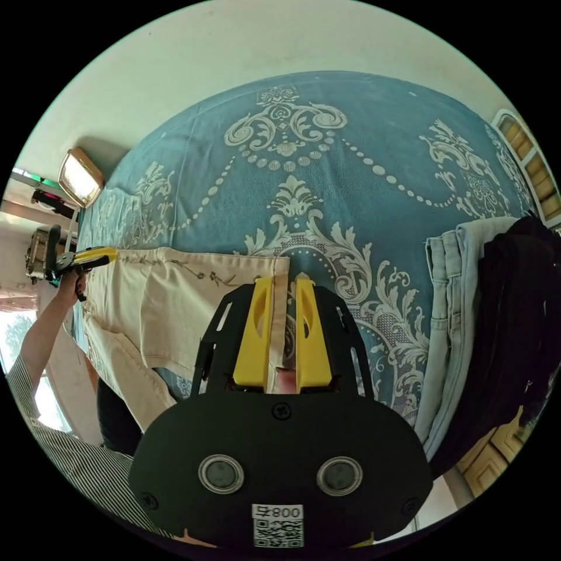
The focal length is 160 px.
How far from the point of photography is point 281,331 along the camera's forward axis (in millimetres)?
185

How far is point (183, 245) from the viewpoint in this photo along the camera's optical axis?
234mm

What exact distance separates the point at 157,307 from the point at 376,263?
33.2cm

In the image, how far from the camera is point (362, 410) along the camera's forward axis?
4.4 centimetres

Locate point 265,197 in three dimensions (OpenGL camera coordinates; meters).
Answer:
(-0.023, 0.122, -0.203)

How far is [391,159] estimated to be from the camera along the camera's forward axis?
0.545 feet

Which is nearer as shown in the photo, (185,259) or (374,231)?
(374,231)

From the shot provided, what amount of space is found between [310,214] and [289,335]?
14.7 cm

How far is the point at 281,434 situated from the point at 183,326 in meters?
0.24

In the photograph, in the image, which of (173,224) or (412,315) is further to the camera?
(173,224)

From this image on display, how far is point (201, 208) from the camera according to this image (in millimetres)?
230

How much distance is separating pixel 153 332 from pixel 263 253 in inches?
9.25

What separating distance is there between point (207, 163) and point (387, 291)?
35.5cm

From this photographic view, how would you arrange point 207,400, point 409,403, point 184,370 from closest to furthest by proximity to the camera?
1. point 207,400
2. point 409,403
3. point 184,370

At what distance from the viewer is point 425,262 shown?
153 millimetres

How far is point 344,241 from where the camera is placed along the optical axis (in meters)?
0.18

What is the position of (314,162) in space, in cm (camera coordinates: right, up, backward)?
(4.6, 17.6, -19.1)

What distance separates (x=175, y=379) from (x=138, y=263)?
0.24 m

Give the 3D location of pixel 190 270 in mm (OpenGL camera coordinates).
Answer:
(-135, 25, -221)

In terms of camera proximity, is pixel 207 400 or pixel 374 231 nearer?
pixel 207 400

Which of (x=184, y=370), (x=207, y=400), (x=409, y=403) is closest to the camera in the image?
(x=207, y=400)

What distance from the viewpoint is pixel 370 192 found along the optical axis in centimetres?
17.3

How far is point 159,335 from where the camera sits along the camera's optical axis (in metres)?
0.23
